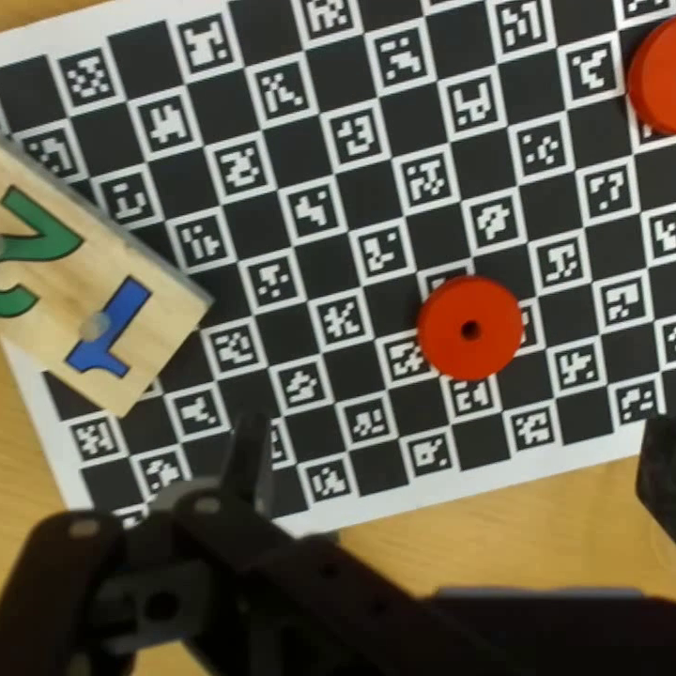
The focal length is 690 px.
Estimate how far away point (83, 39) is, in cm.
22.0
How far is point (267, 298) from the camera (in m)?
0.244
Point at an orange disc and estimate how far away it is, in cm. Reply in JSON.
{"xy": [469, 317], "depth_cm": 23.8}
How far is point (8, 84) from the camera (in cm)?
22.3
